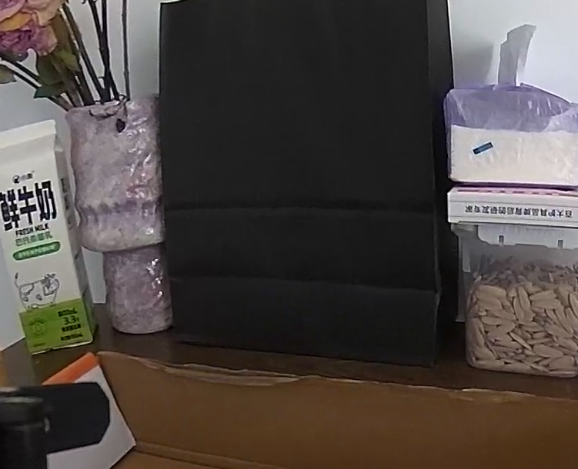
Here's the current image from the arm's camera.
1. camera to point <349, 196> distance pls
45.2 centimetres.
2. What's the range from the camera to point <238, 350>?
51.9 centimetres.
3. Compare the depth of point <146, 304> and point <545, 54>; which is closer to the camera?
Point <545, 54>.
